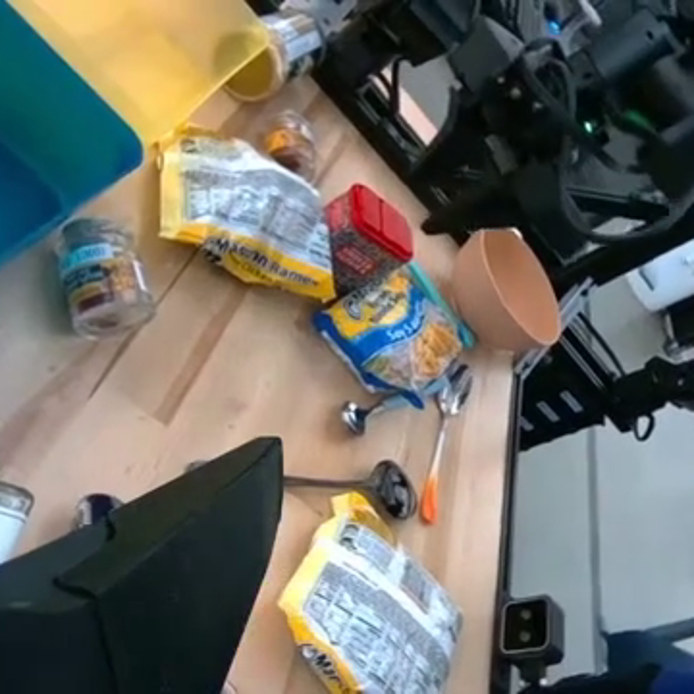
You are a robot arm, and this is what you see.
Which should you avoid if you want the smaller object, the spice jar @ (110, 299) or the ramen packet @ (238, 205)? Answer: the ramen packet
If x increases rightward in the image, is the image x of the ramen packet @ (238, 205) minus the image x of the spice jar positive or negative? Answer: positive
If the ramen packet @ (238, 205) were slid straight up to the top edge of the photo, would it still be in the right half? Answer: no
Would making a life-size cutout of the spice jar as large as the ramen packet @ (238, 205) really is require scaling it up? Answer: yes
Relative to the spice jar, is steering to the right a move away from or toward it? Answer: away from
